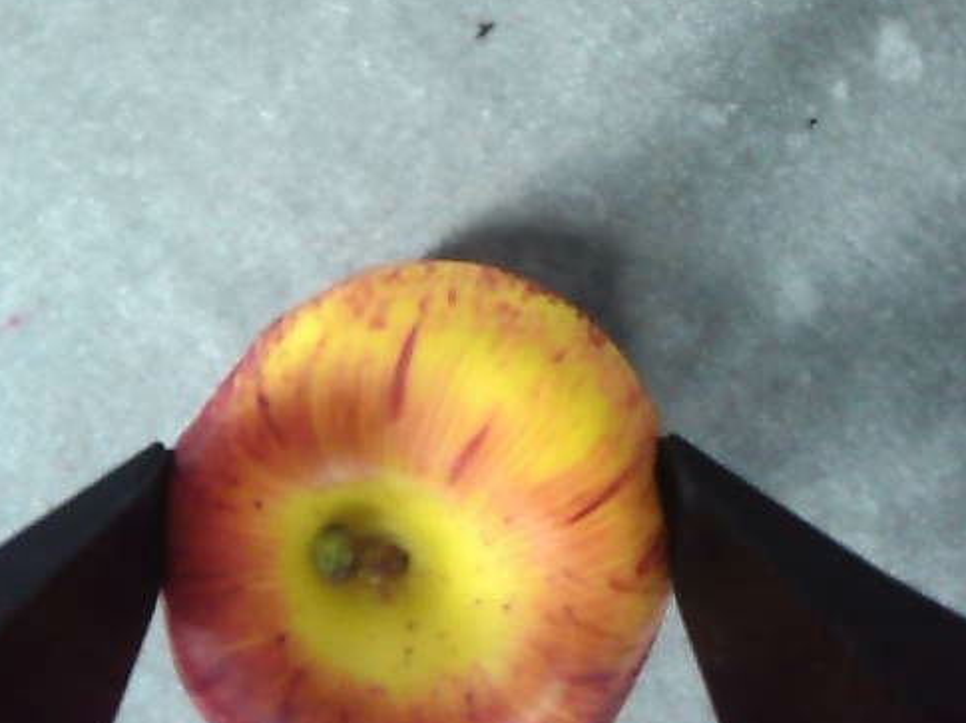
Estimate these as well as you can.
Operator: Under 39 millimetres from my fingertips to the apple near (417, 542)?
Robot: Yes.
